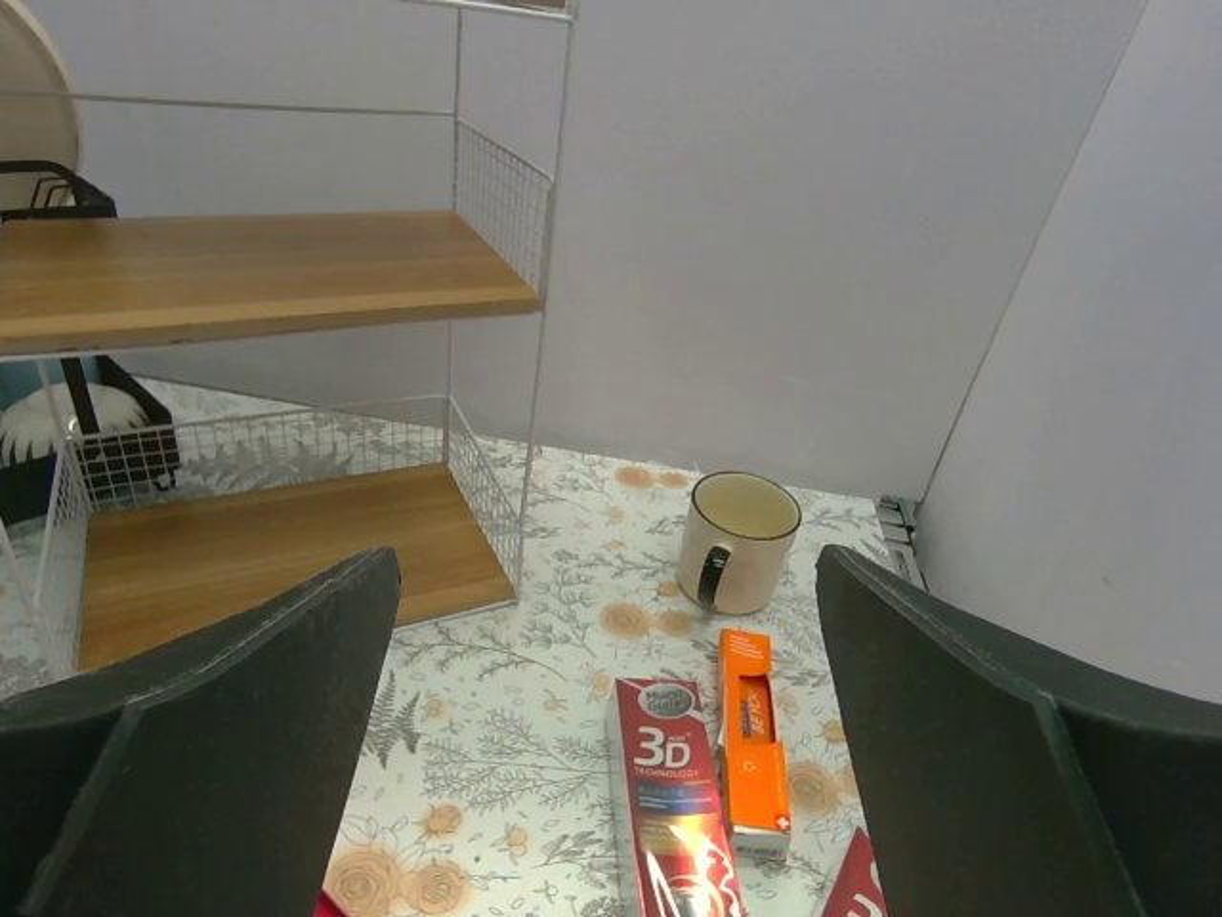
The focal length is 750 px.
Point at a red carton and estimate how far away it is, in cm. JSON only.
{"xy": [676, 864], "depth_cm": 39.2}
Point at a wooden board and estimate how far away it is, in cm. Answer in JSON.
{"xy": [176, 568], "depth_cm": 55.3}
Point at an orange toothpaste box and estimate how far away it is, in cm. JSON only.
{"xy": [753, 778], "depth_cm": 45.1}
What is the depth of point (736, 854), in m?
0.444
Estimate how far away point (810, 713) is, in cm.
54.1
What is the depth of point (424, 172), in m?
0.666
